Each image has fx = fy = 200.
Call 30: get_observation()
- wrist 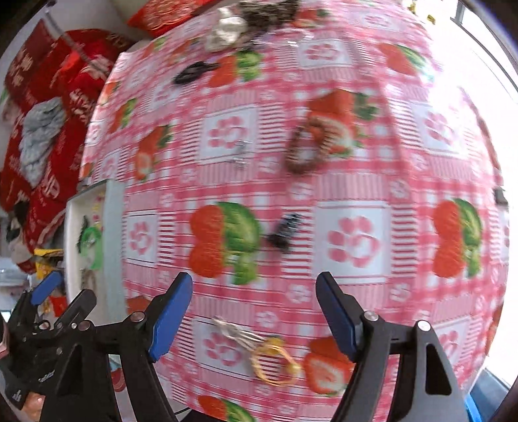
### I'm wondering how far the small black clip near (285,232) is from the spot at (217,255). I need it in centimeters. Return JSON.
{"value_cm": 7.5}

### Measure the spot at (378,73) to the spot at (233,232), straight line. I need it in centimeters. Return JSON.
{"value_cm": 26.4}

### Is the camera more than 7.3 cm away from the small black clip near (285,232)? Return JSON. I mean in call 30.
{"value": true}

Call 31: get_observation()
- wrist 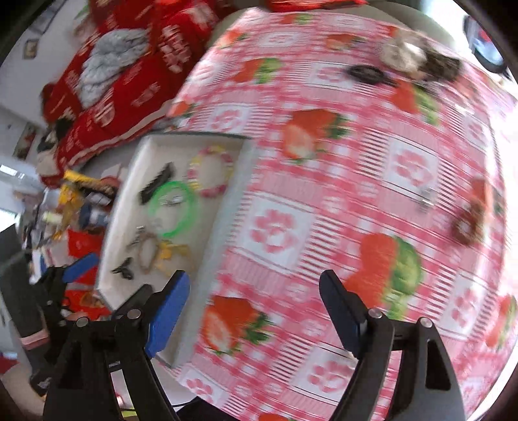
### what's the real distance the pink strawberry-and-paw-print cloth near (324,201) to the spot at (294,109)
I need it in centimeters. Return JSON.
{"value_cm": 13.2}

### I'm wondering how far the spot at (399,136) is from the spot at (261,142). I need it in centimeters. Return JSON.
{"value_cm": 17.5}

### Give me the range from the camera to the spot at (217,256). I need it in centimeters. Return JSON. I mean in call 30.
{"value_cm": 20.1}

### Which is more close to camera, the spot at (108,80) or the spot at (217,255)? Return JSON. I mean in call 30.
{"value": "spot at (217,255)"}

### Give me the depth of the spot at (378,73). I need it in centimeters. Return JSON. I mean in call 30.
{"value_cm": 17.7}

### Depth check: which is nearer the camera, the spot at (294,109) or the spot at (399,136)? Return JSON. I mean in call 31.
{"value": "spot at (399,136)"}

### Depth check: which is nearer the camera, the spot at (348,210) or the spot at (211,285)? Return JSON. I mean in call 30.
{"value": "spot at (348,210)"}

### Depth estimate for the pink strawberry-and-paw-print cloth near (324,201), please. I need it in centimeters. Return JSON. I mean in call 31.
{"value_cm": 19.5}

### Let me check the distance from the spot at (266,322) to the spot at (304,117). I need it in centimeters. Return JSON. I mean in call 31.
{"value_cm": 24.5}

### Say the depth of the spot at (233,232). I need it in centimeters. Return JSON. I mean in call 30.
{"value_cm": 20.1}

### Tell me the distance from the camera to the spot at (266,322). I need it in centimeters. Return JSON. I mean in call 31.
{"value_cm": 19.2}

